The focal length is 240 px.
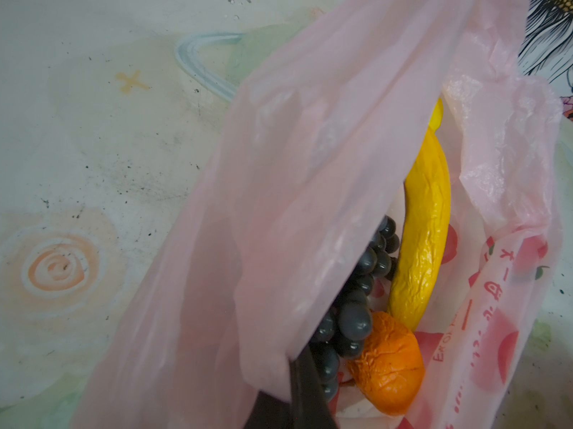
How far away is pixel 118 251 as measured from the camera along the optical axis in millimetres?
157

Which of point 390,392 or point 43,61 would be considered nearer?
point 390,392

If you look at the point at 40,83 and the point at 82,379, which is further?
the point at 40,83

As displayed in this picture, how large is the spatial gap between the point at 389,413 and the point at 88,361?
0.171 metres

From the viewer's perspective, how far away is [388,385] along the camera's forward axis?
137 millimetres

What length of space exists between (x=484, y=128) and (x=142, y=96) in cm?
27.0

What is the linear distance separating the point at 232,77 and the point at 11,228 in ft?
0.605

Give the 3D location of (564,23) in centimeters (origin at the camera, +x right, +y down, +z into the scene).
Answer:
(40.3, -25.9, 33.3)

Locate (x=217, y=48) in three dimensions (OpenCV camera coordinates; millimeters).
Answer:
(-65, -147, 225)

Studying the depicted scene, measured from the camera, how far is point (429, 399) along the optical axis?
0.447 feet

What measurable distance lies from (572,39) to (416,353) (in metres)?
0.517

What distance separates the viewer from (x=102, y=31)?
7.65 inches

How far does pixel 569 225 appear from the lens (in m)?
0.328

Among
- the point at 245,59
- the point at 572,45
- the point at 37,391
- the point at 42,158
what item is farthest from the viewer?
the point at 572,45

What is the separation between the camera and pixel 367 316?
126 millimetres

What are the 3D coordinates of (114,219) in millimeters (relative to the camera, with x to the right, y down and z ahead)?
(-112, 3, 161)

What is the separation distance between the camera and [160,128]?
0.187m

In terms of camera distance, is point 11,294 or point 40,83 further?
point 40,83

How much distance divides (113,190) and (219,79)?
0.124m

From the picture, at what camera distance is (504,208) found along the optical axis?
0.198 m

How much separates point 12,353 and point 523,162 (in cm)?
34.8

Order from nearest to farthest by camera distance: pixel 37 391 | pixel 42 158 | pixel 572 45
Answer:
1. pixel 37 391
2. pixel 42 158
3. pixel 572 45

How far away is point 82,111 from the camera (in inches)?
6.80
